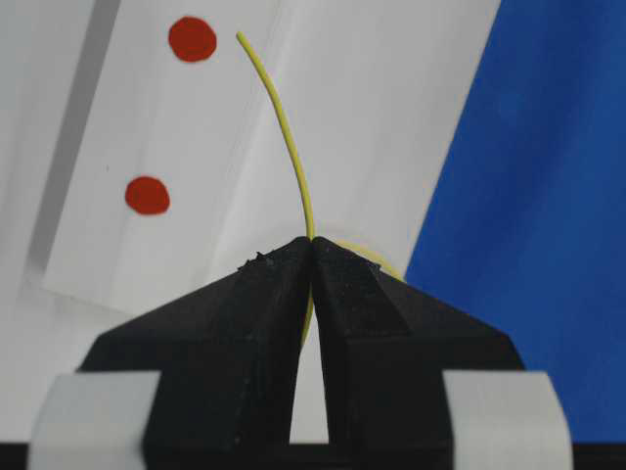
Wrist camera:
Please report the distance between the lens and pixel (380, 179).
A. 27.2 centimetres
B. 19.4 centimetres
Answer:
A
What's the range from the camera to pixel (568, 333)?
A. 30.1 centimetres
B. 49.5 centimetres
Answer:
A
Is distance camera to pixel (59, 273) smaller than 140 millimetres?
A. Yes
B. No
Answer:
B
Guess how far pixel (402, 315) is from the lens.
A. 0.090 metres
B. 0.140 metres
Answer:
A
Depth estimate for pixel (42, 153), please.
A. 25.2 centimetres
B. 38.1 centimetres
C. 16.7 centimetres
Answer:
A
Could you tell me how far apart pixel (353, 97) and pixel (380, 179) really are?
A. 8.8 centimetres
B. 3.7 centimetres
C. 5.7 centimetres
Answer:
B
